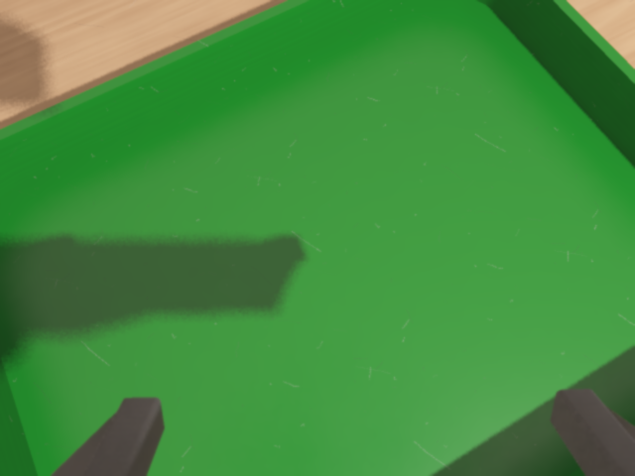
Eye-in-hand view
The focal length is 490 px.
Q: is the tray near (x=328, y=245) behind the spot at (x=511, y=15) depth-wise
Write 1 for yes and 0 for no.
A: 0
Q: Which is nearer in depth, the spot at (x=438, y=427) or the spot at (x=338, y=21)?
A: Should be the spot at (x=438, y=427).
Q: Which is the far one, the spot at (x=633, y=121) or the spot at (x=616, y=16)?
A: It would be the spot at (x=616, y=16).
